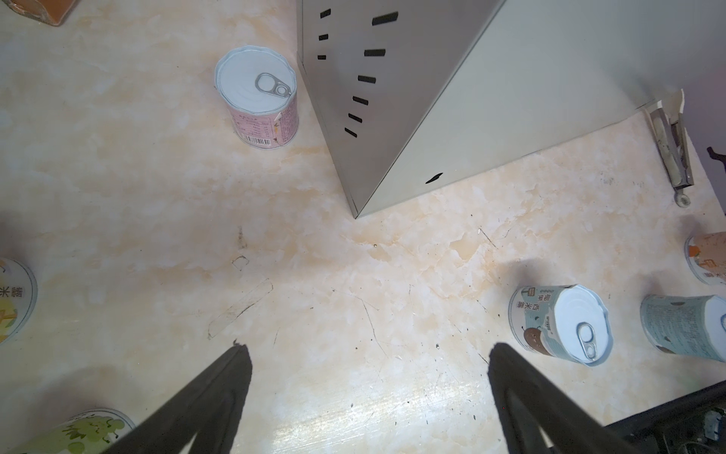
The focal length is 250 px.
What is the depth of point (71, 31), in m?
0.27
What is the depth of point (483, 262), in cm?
32.4
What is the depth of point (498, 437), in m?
0.28
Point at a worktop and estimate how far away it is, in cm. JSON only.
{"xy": [522, 201], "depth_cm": 36.3}
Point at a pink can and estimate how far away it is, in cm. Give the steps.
Location: (257, 97)
Edges: (229, 110), (296, 80)
Size in pixels = sqrt((296 - 229)^2 + (110 - 80)^2) = 73 px
Real size: about 6.9 cm
Depth = focal length * real size / size in pixels = 250 * 6.9 / 73 = 23.6 cm
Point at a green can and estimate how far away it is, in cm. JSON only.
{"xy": [89, 428], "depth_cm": 18.6}
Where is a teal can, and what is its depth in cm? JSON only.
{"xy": [562, 331], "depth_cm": 25.6}
